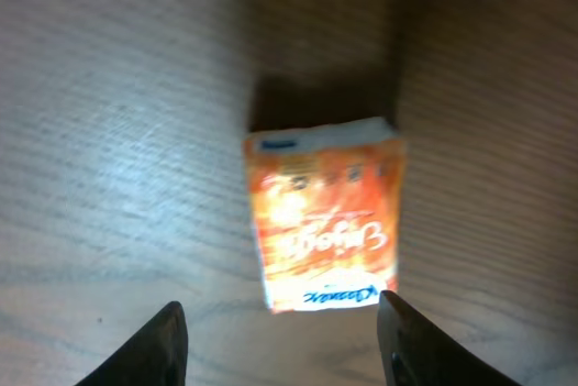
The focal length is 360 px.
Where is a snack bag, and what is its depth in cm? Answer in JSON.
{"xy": [323, 169], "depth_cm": 13.0}
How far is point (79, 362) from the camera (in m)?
0.195
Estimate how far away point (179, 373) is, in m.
0.087
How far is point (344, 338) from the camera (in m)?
0.206
